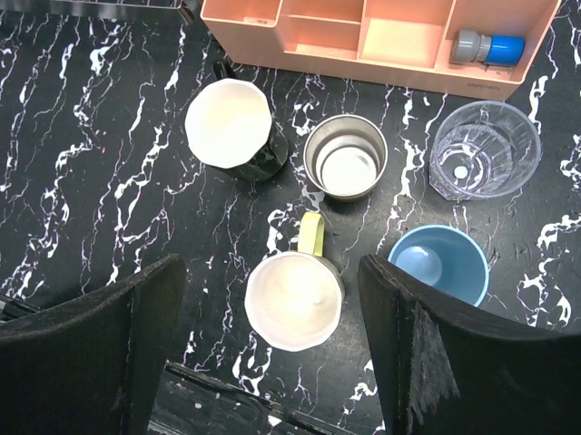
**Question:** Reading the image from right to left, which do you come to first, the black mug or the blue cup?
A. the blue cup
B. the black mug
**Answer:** A

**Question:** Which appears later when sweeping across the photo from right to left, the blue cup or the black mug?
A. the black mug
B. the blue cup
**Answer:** A

